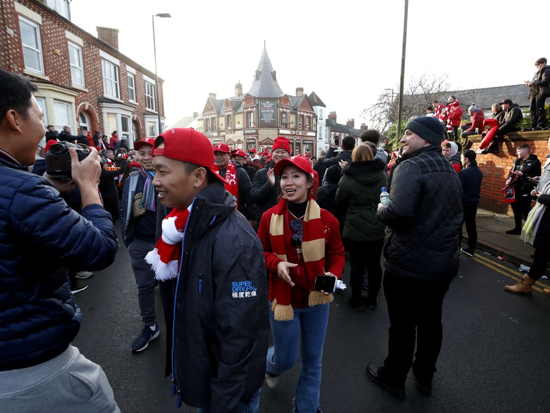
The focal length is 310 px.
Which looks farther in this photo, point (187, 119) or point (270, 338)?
point (187, 119)

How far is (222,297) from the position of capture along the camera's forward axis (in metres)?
1.47

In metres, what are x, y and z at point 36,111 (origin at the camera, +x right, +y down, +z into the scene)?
(-1.05, -0.42, 1.35)

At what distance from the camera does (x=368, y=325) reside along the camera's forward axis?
3.81 m

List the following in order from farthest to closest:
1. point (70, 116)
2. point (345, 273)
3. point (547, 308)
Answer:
point (70, 116)
point (345, 273)
point (547, 308)

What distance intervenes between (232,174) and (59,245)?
12.2ft

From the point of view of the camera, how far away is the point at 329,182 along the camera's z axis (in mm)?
5290

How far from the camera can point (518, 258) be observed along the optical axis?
5.84m

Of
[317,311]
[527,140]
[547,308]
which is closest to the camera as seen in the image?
[317,311]

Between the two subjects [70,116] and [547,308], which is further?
[70,116]

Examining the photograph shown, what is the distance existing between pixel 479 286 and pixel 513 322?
1.10 metres

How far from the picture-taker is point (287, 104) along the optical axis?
47327mm

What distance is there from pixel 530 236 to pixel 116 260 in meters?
6.90

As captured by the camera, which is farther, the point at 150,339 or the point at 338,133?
the point at 338,133

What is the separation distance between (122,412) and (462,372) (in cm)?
307

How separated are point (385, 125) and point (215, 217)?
19657 mm

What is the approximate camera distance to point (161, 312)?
13.7ft

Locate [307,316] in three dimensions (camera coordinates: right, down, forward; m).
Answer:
(0.24, 0.83, 2.36)

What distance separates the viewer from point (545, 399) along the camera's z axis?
2642mm

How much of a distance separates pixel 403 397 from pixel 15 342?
282 cm

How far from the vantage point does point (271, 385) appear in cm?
267

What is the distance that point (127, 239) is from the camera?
11.3ft

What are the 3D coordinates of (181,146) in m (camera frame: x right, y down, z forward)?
(-0.47, -0.30, 1.56)
